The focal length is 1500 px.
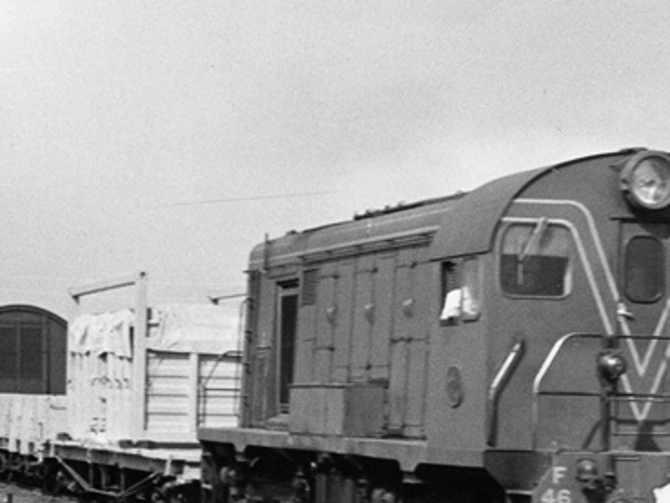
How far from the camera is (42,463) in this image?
27241mm

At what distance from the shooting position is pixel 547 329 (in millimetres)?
12070

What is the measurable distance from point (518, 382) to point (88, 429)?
41.4ft

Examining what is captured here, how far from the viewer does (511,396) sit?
1189cm

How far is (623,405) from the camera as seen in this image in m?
12.0

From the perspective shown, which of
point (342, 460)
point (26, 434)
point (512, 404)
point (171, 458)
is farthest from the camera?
point (26, 434)

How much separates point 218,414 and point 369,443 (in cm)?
828

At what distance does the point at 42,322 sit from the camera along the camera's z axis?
33.7 m

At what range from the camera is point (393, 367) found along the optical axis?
14.1m

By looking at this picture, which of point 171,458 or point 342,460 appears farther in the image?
point 171,458

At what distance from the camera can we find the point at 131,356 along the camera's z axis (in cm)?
2117

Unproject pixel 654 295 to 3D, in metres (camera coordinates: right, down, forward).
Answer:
(2.63, 0.36, 12.35)

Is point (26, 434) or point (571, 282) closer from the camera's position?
point (571, 282)

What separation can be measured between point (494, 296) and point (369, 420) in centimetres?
254

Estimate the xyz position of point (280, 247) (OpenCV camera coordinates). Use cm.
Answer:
(-63, -4, 1742)

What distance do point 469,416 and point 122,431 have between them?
34.1 ft

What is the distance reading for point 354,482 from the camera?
48.7ft

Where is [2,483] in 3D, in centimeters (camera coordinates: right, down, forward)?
(-668, 467, 2987)

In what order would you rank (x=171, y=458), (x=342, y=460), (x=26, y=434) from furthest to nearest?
(x=26, y=434)
(x=171, y=458)
(x=342, y=460)

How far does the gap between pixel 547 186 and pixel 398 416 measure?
2.83 meters

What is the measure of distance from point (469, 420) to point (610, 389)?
116 cm

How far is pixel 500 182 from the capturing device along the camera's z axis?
12.6 metres
